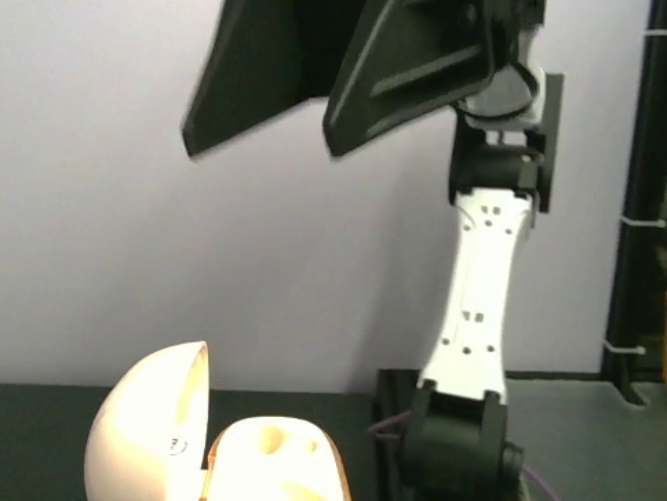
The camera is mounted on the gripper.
At what distance from the camera does the surface at (295,406) appear? Approx. 72.3 cm.
Can you tell how far the surface at (619,319) is from the camera? Approx. 75.5 cm.
Is it the case that the surface at (153,373) is closer to the camera than the surface at (93,403)? Yep.
What's the z-distance of the surface at (535,438) from the camera? Approx. 66.6 cm.
Has the surface at (414,246) got more than 40 cm of space between it and the camera? Yep.
Say the depth of the surface at (8,221). Approx. 72.5 cm.
